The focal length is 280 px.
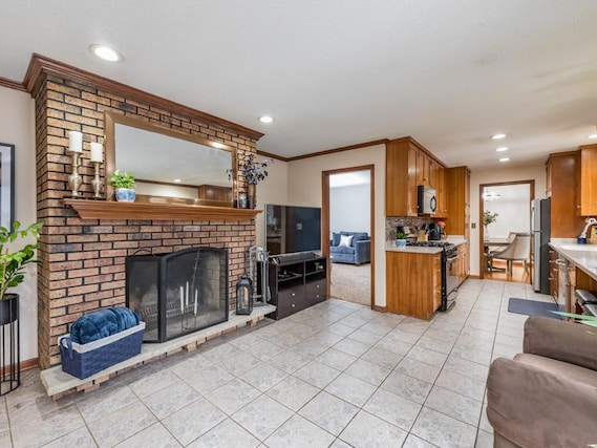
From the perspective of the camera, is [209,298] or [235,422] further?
[209,298]

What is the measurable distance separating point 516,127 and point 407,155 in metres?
1.22

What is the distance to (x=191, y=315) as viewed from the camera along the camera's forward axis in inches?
110

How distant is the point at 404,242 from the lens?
405cm

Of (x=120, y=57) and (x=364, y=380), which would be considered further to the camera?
(x=364, y=380)

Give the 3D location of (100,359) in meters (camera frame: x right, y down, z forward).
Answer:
(-1.43, 0.98, 1.97)

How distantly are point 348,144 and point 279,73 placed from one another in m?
2.17

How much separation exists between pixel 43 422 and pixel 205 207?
1.91m

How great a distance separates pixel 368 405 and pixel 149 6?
9.07 feet

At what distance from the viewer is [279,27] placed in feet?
5.45

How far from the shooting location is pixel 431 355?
269 cm

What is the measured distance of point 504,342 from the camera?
3008mm

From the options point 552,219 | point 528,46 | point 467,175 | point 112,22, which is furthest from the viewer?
point 467,175

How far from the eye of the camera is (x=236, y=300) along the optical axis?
328 centimetres

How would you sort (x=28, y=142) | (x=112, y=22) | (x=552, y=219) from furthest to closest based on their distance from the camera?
(x=552, y=219), (x=28, y=142), (x=112, y=22)

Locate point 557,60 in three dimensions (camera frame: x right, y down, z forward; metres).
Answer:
(1.82, -1.15, 2.07)

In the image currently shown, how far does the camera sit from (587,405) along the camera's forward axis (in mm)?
1025

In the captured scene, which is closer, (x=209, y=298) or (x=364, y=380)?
(x=364, y=380)

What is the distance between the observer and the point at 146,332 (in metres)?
2.51

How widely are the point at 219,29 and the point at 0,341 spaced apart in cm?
289

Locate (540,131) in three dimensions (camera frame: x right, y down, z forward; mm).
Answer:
(3007, -1149, 3638)

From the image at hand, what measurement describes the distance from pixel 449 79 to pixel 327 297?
3361 millimetres

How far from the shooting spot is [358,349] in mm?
2775
